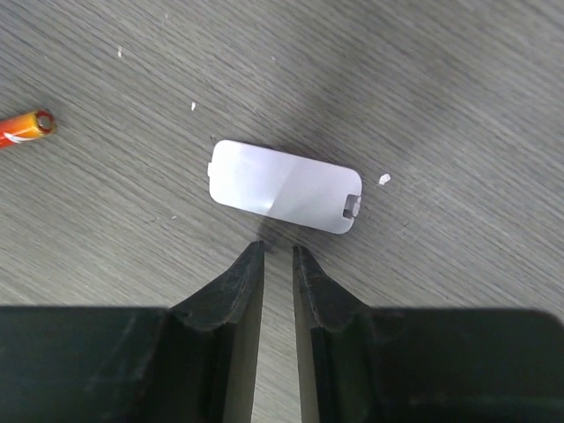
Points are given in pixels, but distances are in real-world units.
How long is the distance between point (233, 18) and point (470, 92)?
8.7 cm

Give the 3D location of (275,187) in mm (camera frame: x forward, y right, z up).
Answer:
(136, -3, 9)

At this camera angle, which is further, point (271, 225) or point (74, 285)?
point (74, 285)

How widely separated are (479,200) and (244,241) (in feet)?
0.315

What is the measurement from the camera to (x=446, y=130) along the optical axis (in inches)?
4.88

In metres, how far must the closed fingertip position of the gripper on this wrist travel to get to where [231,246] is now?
0.021

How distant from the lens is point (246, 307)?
8.5 cm

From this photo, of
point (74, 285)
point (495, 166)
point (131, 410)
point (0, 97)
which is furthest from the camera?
point (74, 285)

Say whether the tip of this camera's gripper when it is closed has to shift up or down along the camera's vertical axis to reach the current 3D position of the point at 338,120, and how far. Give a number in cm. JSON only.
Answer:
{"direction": "up", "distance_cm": 5.2}

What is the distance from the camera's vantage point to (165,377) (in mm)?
39

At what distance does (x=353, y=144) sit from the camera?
131 mm

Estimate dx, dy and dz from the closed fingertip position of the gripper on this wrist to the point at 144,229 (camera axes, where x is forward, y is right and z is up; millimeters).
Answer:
(9, -61, 10)

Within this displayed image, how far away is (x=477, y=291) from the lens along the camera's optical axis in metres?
0.144

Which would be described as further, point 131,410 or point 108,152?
point 108,152

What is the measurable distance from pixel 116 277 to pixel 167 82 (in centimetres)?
9.8

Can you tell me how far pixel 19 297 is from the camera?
0.186m

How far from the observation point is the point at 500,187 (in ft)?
0.420

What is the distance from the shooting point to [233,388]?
0.069m

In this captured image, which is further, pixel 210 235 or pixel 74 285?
pixel 74 285

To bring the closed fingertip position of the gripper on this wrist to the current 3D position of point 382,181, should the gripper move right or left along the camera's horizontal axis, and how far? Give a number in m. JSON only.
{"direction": "right", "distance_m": 0.041}

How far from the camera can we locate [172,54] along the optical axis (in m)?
0.129

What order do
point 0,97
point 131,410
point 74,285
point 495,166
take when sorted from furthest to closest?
point 74,285
point 0,97
point 495,166
point 131,410

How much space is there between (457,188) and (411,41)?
0.056m

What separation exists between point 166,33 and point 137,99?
0.091ft

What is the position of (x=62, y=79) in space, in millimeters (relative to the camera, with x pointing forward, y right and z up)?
(139, -90, 54)

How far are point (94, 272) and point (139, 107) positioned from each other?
0.088 meters

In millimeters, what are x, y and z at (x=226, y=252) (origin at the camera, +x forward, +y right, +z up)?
(156, -26, -19)
